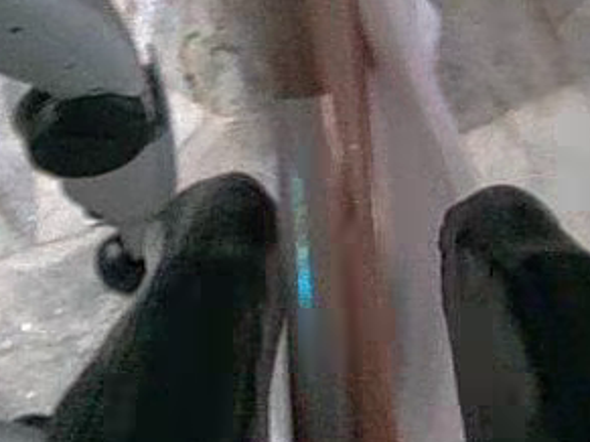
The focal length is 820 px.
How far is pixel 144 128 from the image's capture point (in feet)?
1.75

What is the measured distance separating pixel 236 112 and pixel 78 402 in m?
0.86

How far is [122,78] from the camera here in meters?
0.50

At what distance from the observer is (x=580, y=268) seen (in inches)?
2.98

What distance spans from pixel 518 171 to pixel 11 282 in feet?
1.78

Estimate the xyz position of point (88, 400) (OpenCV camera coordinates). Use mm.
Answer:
(-17, 15, 67)

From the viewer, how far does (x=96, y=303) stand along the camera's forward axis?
0.84 meters

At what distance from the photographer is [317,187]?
0.09 metres

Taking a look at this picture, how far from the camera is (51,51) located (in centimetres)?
44.4

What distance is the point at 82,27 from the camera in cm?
45.1

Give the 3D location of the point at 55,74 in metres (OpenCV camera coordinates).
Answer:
(-0.134, -0.083, 0.459)

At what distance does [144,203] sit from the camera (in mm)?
628

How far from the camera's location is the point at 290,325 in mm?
88

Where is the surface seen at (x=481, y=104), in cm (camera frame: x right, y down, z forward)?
(20.4, -12.8, 89.5)
